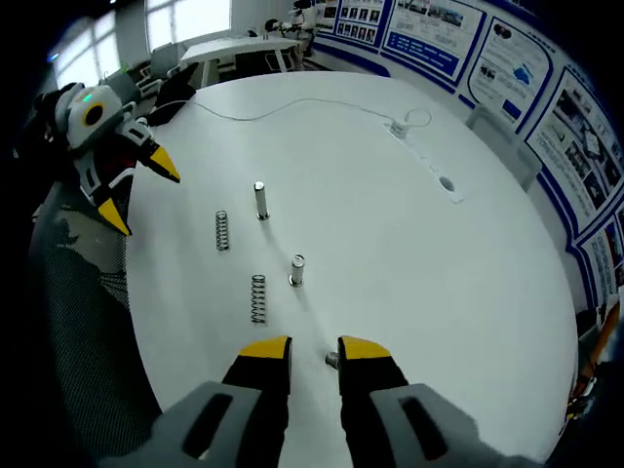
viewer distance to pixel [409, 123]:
18.9 in
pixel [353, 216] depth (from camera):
11.2 in
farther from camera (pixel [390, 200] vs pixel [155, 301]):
pixel [390, 200]
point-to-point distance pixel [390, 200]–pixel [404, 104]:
20.4 in
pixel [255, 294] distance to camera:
8.5 in
